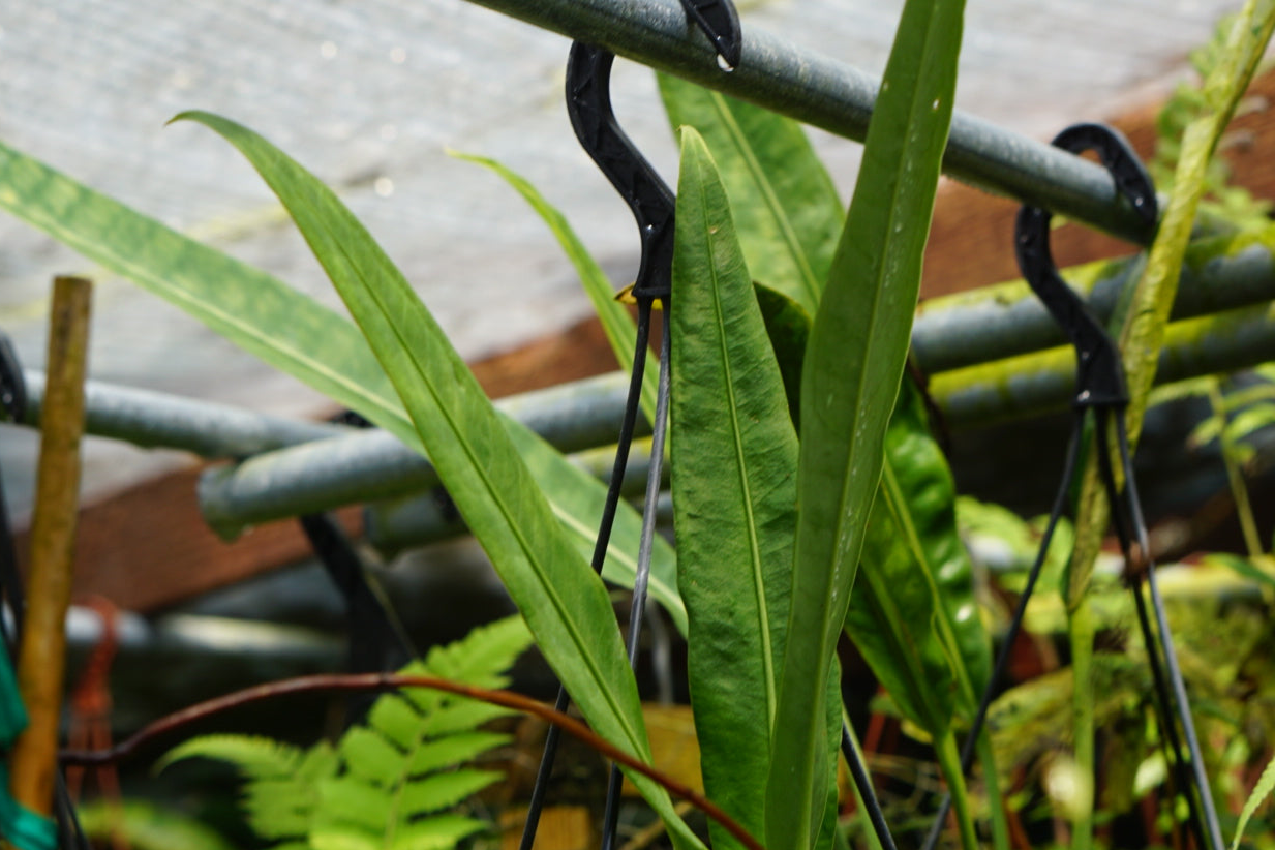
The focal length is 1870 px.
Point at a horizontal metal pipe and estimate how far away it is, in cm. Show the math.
Position in the image: (394, 460)
Edge pixels: (201, 507), (625, 400)
Apparent span = √((625 − 201)² + (507 − 400)²) = 437 px
Real span ≈ 19.0 cm
Depth = focal length × real span / apparent span = 1870 × 19.0 / 437 = 81.3 cm
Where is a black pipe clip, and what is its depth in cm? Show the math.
Position in the image: (1053, 284)
Edge pixels: (1080, 408), (1093, 124)
Apparent span = √((1093 − 1080)² + (408 − 124)²) = 284 px
Real span ≈ 9.8 cm
Depth = focal length × real span / apparent span = 1870 × 9.8 / 284 = 64.5 cm
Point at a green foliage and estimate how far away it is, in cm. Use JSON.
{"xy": [490, 495], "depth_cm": 46.0}
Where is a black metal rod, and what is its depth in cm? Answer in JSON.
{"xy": [974, 724], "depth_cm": 59.9}
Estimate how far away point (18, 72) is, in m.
0.904
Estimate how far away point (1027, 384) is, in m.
0.763
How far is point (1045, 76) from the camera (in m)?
1.076
